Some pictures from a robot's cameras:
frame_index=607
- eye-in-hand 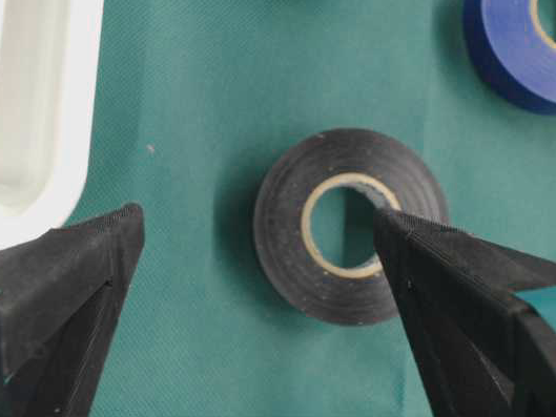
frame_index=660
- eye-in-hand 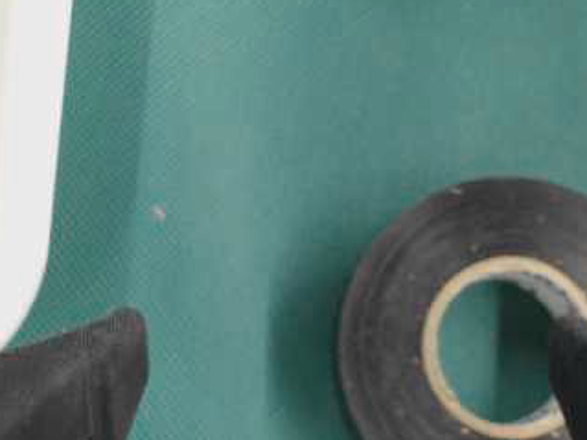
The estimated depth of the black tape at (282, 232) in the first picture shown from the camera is 23.5 centimetres.
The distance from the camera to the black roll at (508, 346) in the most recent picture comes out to 25.2 centimetres.
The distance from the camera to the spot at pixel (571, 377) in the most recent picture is 15.0 centimetres.
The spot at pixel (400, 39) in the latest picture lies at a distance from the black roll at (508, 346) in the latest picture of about 7.2 centimetres.
